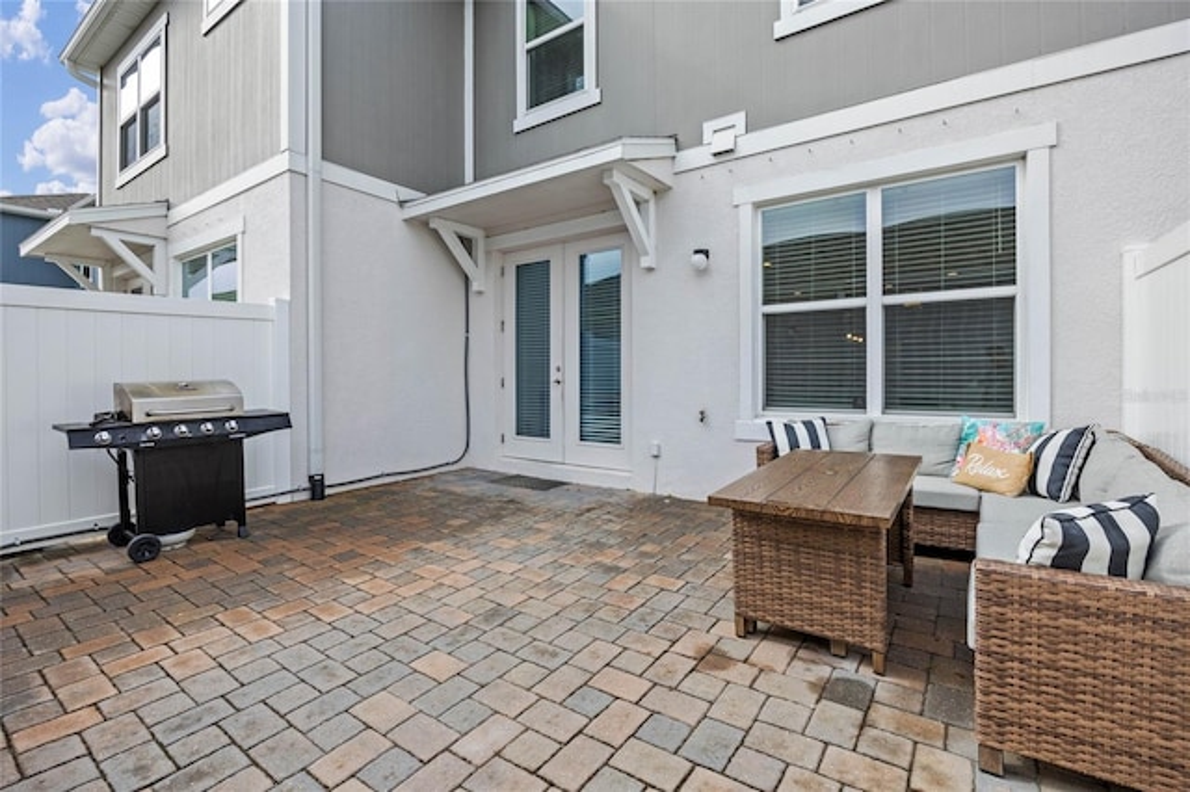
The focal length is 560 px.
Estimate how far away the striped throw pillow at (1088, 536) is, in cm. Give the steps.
Endpoints: (1032, 525), (1155, 543)
Physical span ≈ 34.6 cm
Span in pixels = √((1155 − 1032)² + (543 − 525)²) = 124 px
Distance from the camera = focal length × physical span / span in pixels = 560 × 34.6 / 124 = 156.3 cm
